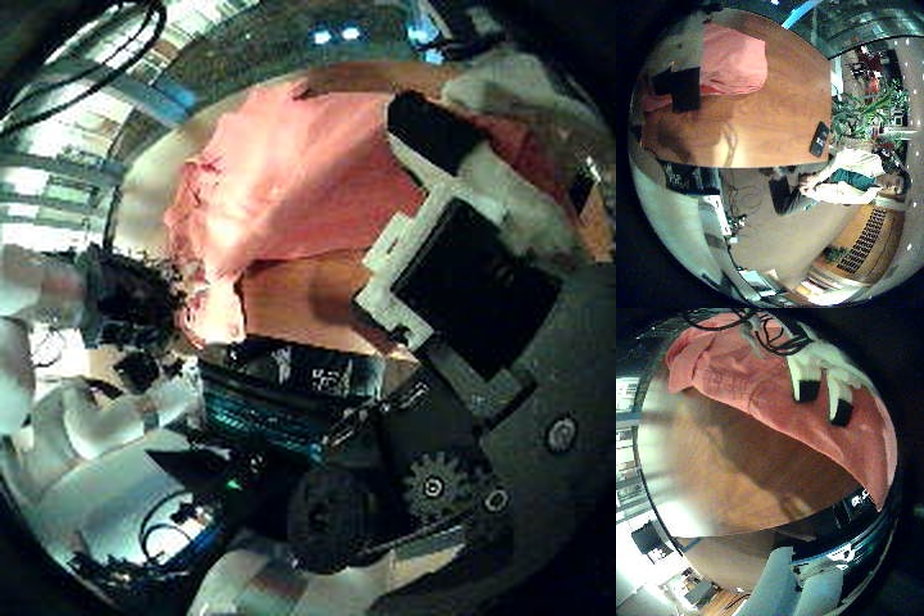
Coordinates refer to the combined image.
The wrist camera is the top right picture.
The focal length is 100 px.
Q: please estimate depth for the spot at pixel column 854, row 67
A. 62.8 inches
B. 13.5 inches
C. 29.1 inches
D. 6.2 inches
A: A
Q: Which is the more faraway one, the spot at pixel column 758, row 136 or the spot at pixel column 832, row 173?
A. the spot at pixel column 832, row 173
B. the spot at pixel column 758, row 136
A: A
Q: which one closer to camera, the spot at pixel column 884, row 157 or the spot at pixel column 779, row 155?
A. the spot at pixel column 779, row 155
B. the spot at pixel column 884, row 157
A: A
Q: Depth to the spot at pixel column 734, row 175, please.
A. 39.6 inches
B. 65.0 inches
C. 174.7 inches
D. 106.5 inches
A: A
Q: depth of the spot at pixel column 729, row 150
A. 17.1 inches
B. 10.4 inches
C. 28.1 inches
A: B
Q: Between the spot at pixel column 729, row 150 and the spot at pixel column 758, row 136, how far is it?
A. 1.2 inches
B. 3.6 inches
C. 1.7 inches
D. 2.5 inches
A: B
